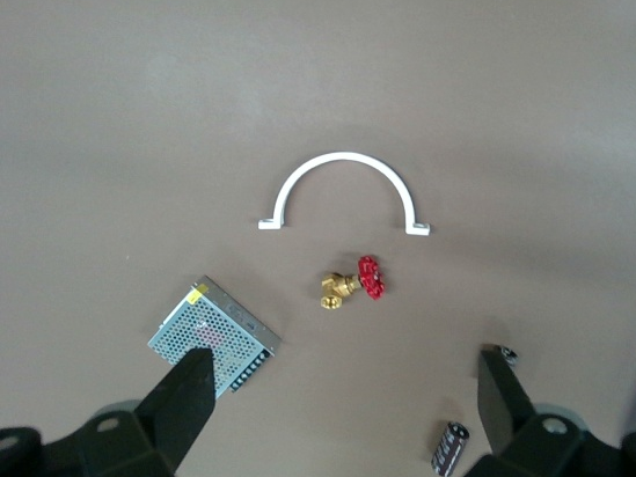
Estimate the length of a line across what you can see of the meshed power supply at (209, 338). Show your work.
Actual size ≈ 12.7 cm
Endpoints: (174, 309), (253, 373)
Size in pixels = √((253 - 174)² + (373 - 309)²) = 102 px
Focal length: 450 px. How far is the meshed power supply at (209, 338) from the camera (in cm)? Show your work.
Depth = focal length · actual size / size in pixels = 450 · 12.7 / 102 = 56.0 cm
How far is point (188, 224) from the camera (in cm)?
55.0
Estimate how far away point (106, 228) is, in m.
0.56
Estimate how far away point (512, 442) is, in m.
0.10
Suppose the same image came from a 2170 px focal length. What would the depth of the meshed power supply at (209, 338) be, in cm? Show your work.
Depth = focal length · actual size / size in pixels = 2170 · 12.7 / 102 = 270.2 cm
